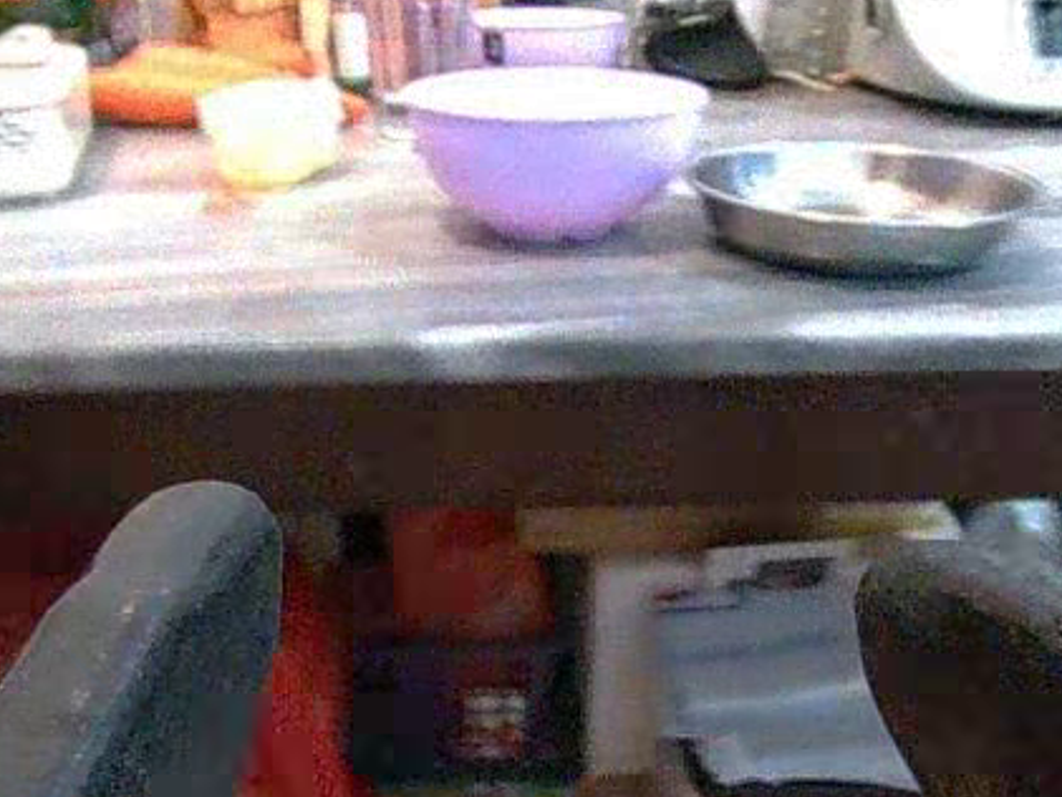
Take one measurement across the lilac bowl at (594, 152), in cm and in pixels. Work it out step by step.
True span ~ 11.8 cm
Endpoints: (424, 157), (691, 150)
Span in pixels = sqrt((691 - 424)**2 + (157 - 150)**2) = 267 px
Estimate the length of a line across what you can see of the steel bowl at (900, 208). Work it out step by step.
True span ~ 14.3 cm
Endpoints: (707, 208), (1030, 208)
Span in pixels = 1030 - 707 = 323 px
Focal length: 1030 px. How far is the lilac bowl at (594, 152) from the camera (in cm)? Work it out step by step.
Depth = focal length * true span / span in pixels = 1030 * 11.8 / 267 = 45.5 cm
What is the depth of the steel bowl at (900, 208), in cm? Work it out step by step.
Depth = focal length * true span / span in pixels = 1030 * 14.3 / 323 = 45.6 cm
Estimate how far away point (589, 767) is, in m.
1.103
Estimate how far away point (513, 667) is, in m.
1.053
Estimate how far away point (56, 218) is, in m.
0.523
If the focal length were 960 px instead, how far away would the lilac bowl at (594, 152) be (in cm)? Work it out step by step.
Depth = focal length * true span / span in pixels = 960 * 11.8 / 267 = 42.4 cm
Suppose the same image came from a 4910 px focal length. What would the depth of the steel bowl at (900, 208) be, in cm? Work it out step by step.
Depth = focal length * true span / span in pixels = 4910 * 14.3 / 323 = 217.4 cm
